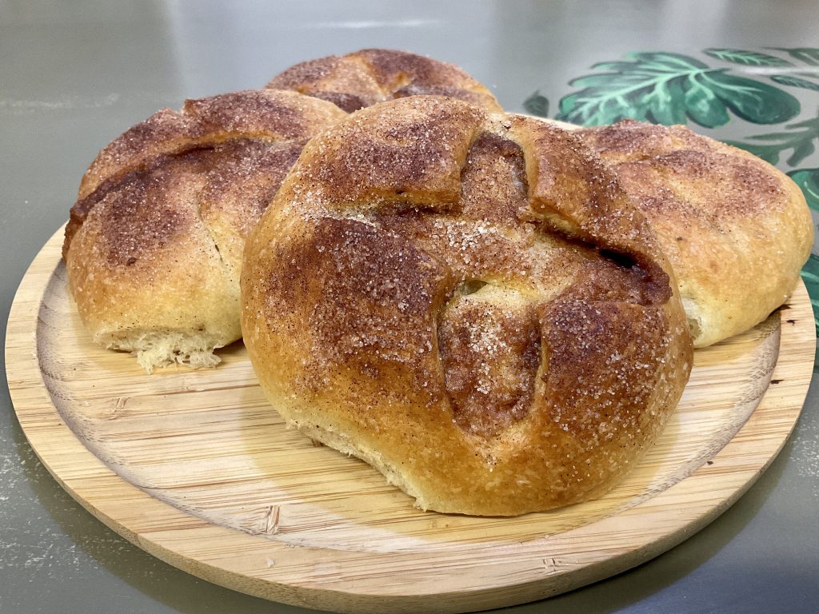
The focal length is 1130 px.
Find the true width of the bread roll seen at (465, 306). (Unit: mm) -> About 108mm across.
